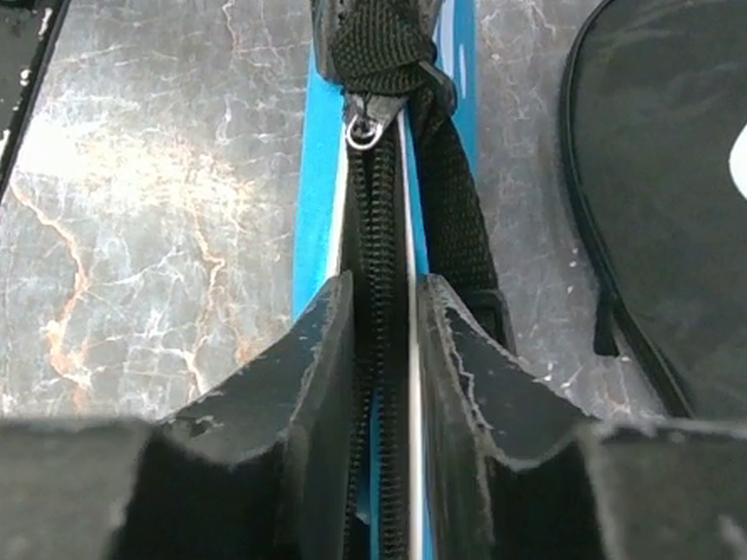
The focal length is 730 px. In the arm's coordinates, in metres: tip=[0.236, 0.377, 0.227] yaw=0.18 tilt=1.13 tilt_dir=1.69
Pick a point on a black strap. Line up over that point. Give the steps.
Black strap: pixel (384, 51)
Where the gripper would land: (385, 290)
Error right in the image ≈ -0.003 m
Error up in the image ≈ 0.042 m
Image right, in the arm's axes = (cos(yaw), sin(yaw)) = (cos(0.18), sin(0.18)) = (0.984, 0.179)
Image up, in the arm's axes = (-sin(yaw), cos(yaw)) = (-0.179, 0.984)
Move = error right * image right + error up * image up = -0.003 * (0.984, 0.179) + 0.042 * (-0.179, 0.984) = (-0.010, 0.041) m
Goal = tip + move = (0.236, 0.377) + (-0.010, 0.041) = (0.226, 0.418) m
Distance to move = sqrt((-0.010)^2 + 0.041^2) = 0.042 m
Already lined up (within 0.02 m)? 0.042 >= 0.02, so no
